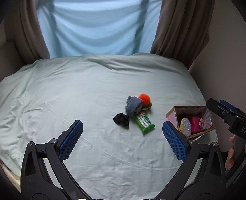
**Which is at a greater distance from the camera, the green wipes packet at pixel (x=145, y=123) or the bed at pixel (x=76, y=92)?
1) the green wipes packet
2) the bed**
2

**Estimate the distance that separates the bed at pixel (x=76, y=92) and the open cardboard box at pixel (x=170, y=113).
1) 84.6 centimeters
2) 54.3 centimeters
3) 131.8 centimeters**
2

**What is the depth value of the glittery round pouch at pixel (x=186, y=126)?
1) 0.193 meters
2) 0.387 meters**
2

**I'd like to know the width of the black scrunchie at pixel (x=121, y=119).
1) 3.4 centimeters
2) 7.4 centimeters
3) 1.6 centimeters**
2

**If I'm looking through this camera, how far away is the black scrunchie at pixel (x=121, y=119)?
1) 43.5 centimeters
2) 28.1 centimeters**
1

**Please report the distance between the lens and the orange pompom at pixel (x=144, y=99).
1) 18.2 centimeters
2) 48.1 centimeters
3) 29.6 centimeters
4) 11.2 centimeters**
2

